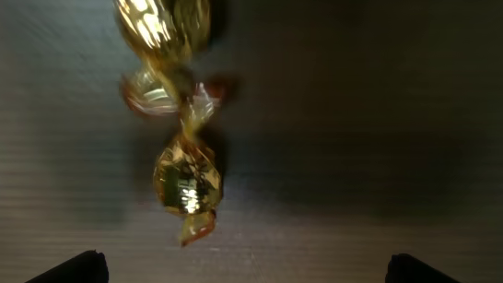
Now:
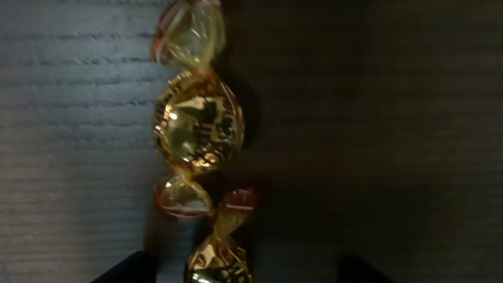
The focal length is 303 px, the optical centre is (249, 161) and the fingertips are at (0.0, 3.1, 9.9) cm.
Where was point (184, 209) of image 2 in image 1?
[152, 103]
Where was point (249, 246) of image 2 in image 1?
[219, 150]
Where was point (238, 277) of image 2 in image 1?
[205, 173]
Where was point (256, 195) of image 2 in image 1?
[223, 86]
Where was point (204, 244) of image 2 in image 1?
[172, 142]
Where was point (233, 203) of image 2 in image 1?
[199, 94]
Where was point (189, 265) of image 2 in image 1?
[157, 162]
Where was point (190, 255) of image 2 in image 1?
[158, 154]
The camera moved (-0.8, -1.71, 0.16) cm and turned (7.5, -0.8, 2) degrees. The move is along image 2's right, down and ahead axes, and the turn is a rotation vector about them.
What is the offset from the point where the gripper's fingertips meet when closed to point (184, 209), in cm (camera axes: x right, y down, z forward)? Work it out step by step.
Match in image 1: (152, 103)
Lens distortion: small
Without the rotation = (152, 103) rotated by (-7.5, 0.8, -2) degrees = (157, 147)
Shift in y = 147 - 209 = -62 px
Pixels from centre = 147 - 161 = -14 px
Depth = (focal length · move down - pixels from centre · move ahead) / shift = (303 · (-1.71) - (-14) · 0.16) / (-62) = (-518.13 - (-2.24)) / (-62) = -515.89 / (-62) = 8.3 cm
Right of the camera = (x - centre x) · depth / focal length = (184 - 249) · 8.3 / 303 = -1.8 cm
Down from the camera = (y - centre y) · depth / focal length = (209 - 161) · 8.3 / 303 = 1.3 cm
From the fingertips = (right, down, depth) - fingertips = (-1.8, 1.3, 8.3) - (0.0, 3.1, 9.9) = (-1.8, -1.8, -1.6) cm
Would the fingertips close on that exact spot? no
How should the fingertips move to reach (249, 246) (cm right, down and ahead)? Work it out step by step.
Match in image 1: (219, 150)
Lens distortion: small
Without the rotation = (219, 150) rotated by (-7.5, 0.8, -2) degrees = (223, 191)
Shift in y = 191 - 246 = -55 px
Pixels from centre = 191 - 161 = 30 px
Depth = (focal length · move down - pixels from centre · move ahead) / shift = (303 · (-1.71) - 30 · 0.16) / (-55) = (-518.13 - 4.8) / (-55) = -522.93 / (-55) = 9.5 cm
Right of the camera = (x - centre x) · depth / focal length = (249 - 249) · 9.5 / 303 = 0.0 cm
Down from the camera = (y - centre y) · depth / focal length = (246 - 161) · 9.5 / 303 = 2.7 cm
From the fingertips = (right, down, depth) - fingertips = (0.0, 2.7, 9.5) - (0.0, 3.1, 9.9) = (0.0, -0.4, -0.4) cm
Would the fingertips close on that exact spot? yes
